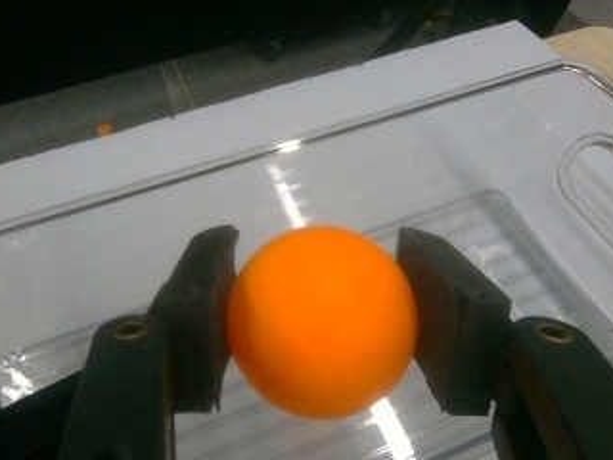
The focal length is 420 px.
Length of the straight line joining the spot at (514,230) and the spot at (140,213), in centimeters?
about 18.0 cm

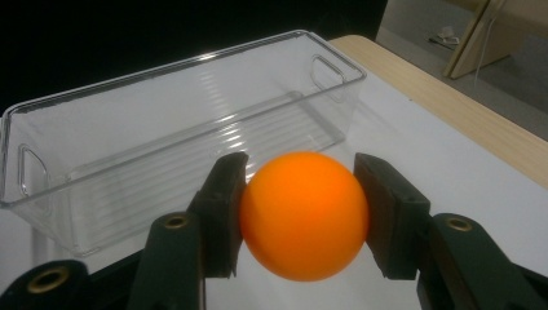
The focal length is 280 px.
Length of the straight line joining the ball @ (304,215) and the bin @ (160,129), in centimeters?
about 24.4 cm

